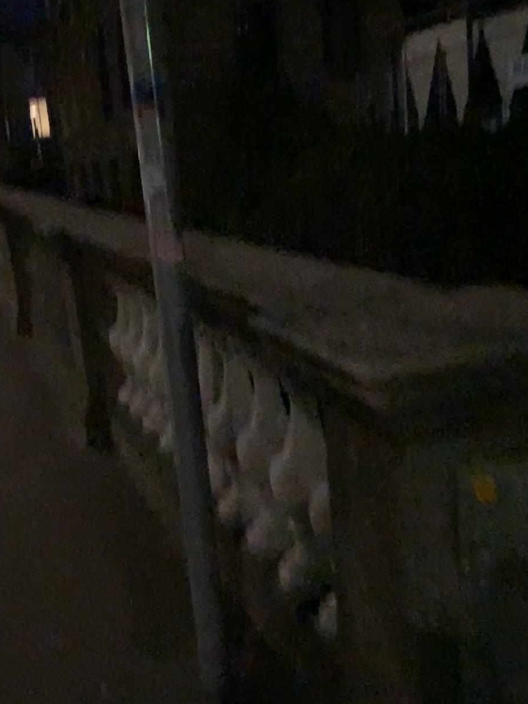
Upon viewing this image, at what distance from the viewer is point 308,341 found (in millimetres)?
1436

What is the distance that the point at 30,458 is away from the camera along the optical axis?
4.19 metres

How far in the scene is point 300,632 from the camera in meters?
2.27

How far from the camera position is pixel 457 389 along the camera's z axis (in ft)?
4.72

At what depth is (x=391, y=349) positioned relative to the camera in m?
1.33

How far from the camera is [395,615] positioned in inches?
63.0

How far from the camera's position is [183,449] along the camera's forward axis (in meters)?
2.10

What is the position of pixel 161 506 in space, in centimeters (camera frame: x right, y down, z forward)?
(-40, 60, 356)

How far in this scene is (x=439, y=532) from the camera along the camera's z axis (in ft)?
4.89

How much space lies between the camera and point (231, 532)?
2.81 m

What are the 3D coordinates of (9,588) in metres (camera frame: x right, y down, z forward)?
(-0.83, 0.77, 2.94)

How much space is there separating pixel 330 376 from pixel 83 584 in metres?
1.65

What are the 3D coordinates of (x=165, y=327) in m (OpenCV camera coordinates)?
(-0.22, -0.05, 2.03)
